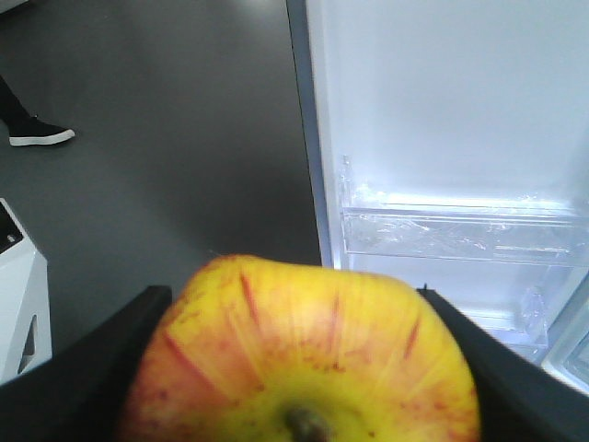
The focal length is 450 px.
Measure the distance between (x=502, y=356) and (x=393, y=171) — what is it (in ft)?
1.441

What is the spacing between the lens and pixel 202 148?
5.676 feet

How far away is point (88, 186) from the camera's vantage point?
65.68 inches

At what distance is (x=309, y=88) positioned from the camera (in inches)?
16.86

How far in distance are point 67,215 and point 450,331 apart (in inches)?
66.83

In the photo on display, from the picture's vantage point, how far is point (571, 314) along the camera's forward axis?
2.129 feet

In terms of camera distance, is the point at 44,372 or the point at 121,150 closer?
the point at 44,372

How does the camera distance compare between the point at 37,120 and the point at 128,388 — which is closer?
the point at 128,388

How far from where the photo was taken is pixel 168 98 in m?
1.985

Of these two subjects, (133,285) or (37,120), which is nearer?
(133,285)

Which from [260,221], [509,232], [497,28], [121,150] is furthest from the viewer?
[121,150]

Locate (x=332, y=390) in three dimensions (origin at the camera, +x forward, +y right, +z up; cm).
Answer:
(7.7, 0.6, -3.1)

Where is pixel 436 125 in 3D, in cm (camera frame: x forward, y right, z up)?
(45.9, 14.3, 8.1)

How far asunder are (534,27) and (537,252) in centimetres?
22.6

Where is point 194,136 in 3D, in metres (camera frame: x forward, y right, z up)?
(1.785, -0.392, 0.271)

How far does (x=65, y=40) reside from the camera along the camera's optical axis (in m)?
2.458

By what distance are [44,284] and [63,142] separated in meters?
1.437

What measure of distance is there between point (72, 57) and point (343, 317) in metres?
2.633

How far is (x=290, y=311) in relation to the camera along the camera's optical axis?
0.266ft

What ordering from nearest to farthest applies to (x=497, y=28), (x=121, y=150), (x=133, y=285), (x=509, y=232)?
1. (x=497, y=28)
2. (x=509, y=232)
3. (x=133, y=285)
4. (x=121, y=150)

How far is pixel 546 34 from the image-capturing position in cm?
37.4

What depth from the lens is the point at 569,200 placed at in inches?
19.92

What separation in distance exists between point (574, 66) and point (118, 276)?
130.2 centimetres
